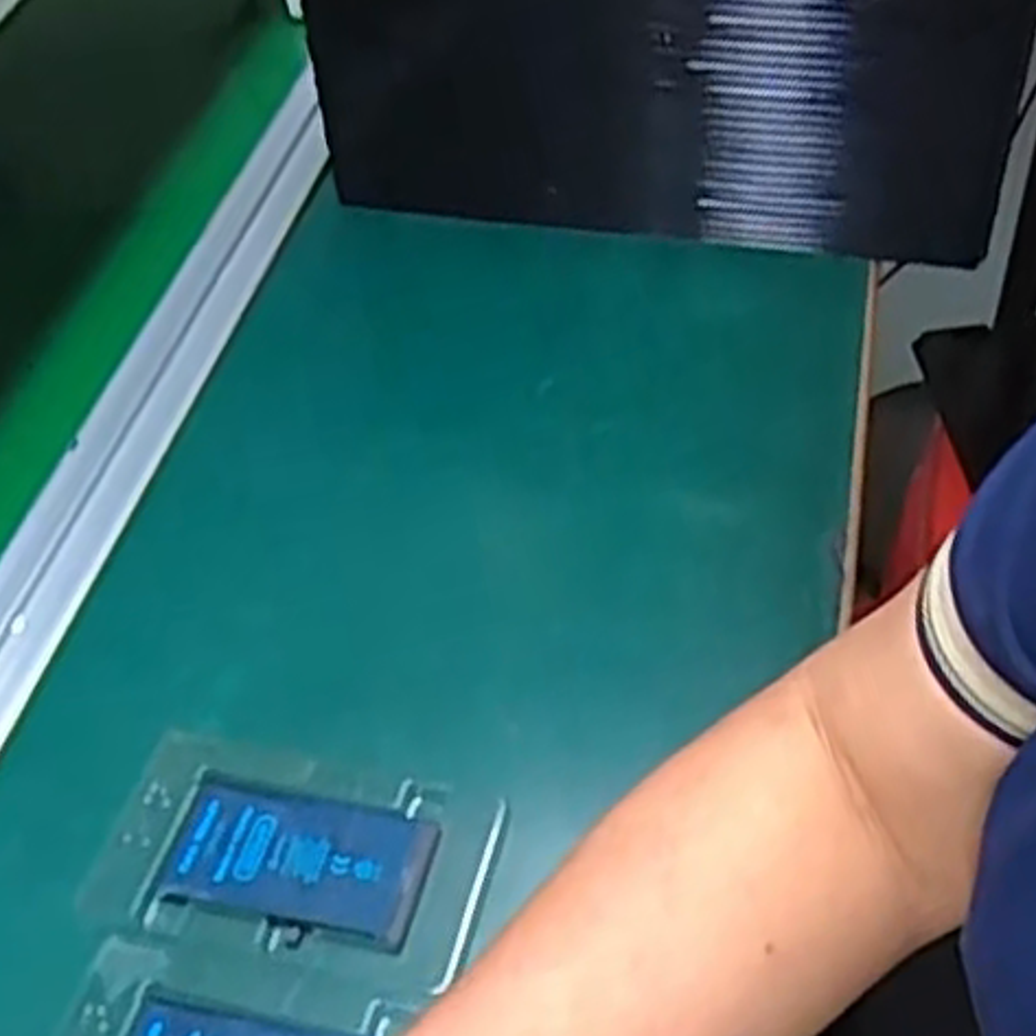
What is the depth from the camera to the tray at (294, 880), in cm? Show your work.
Opposite edges: (114, 822), (482, 907)
True size across the line of sight ≈ 12.8 cm
Size in the image = sqrt((482 - 114)^2 + (907 - 822)^2) = 378 px
Focal length ≈ 1400 px
Depth = focal length * true size / size in the image = 1400 * 12.8 / 378 = 47.4 cm
